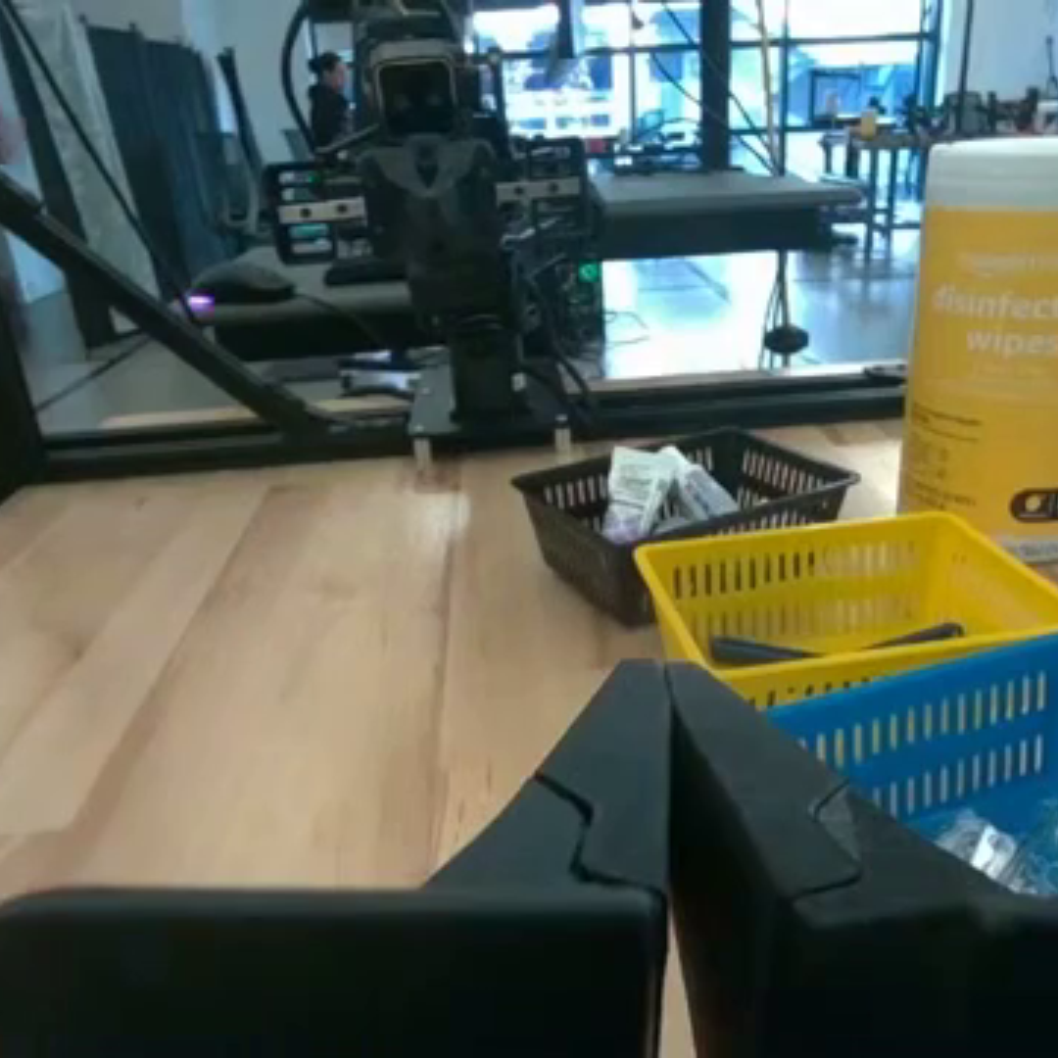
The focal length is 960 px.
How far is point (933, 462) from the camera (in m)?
0.52
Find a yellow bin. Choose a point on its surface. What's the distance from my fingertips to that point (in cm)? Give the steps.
Where the fingertips would meet: at (676, 699), depth ≈ 10.9 cm
Yellow bin: at (830, 589), depth ≈ 44.2 cm
Forward = object depth − fingertip depth = 44.2 − 10.9 = 33.3 cm
Right of the fingertips ≈ 10.4 cm
Down from the fingertips ≈ 0.6 cm
Total distance = √(forward² + right² + down²) = √(33.3² + 10.4² + 0.6²) = 34.9 cm
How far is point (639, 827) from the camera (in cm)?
6.7
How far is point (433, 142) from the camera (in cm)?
53.6
